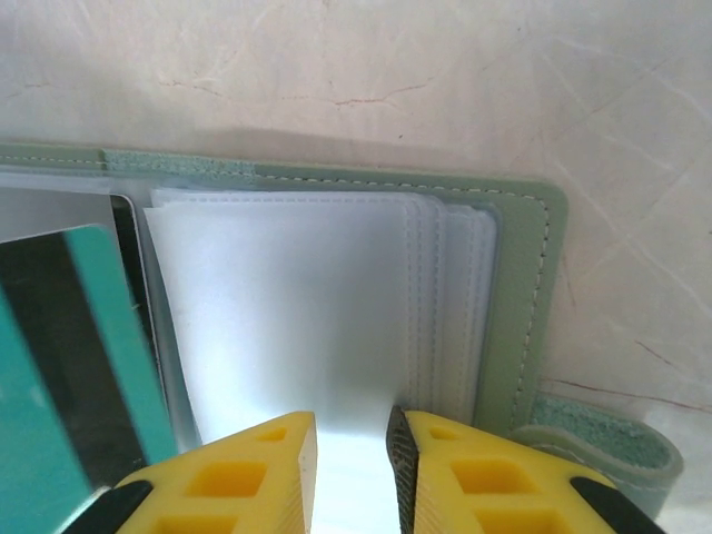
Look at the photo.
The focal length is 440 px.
Checking the spot at x=142, y=303 against the spot at x=415, y=497, the farther from the camera turns out to be the spot at x=142, y=303.
The camera is separated from the spot at x=583, y=155 by 0.07 metres.
From the viewpoint of this photo, the spot at x=233, y=245 is 0.09 metres away.
Taking depth into account, the spot at x=415, y=497 and the spot at x=142, y=303 are 0.08 metres apart.
The distance of the spot at x=233, y=245 from the spot at x=481, y=186 is about 0.05 metres.
The image puts the spot at x=481, y=186 at a depth of 0.08 metres.
The range from the camera to the spot at x=131, y=79 is 0.10 metres.
The camera is separated from the spot at x=60, y=326 by 0.08 metres.
